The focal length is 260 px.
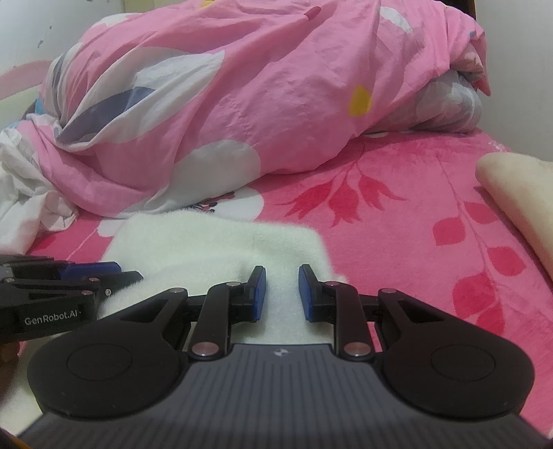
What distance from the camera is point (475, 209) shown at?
0.263 m

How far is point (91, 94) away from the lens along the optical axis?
26.0 centimetres

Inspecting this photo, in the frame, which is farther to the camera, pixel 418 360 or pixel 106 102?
pixel 106 102

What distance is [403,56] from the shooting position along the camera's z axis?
0.366m

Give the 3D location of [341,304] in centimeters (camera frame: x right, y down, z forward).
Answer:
(2.1, 3.1, 8.2)

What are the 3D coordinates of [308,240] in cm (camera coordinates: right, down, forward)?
(1.8, 1.7, 16.7)

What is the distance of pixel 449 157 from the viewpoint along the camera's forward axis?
1.251 feet

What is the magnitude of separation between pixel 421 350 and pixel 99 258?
33.3 centimetres

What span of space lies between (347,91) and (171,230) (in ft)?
0.962

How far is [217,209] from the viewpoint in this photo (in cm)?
31.9

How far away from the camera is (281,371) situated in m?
0.051

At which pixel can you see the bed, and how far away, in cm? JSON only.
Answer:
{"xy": [397, 221], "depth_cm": 26.3}

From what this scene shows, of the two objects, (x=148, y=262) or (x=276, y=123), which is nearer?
(x=148, y=262)

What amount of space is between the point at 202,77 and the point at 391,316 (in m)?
0.297

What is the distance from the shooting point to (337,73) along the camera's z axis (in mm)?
317

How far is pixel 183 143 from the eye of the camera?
11.16 inches

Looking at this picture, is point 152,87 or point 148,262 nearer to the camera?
point 148,262

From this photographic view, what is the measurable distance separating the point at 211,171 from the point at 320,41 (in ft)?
0.839
